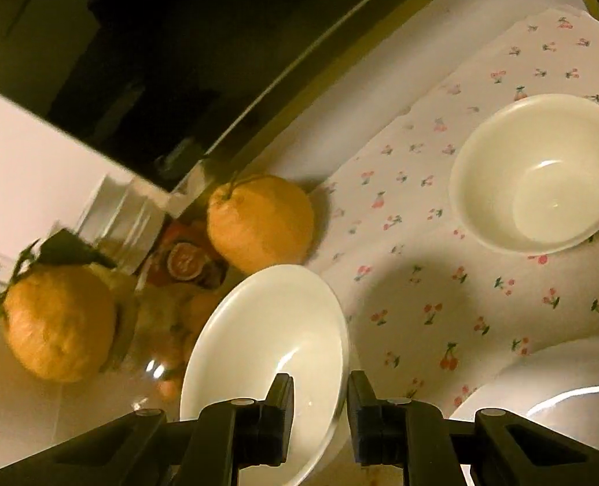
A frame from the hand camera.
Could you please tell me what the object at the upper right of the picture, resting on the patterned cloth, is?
It is a round, cream-white bowl.
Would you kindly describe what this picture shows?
A black gripper is at the rim of a tilted white bowl over a cherry-print cloth, with other white dishware to the right and orange citrus fruits to the left.
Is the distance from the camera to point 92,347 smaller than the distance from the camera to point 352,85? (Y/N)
Y
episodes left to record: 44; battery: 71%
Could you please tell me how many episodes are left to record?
44 episodes
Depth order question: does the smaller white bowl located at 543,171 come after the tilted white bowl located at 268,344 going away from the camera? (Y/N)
Y
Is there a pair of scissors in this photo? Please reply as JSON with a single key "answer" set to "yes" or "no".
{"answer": "no"}
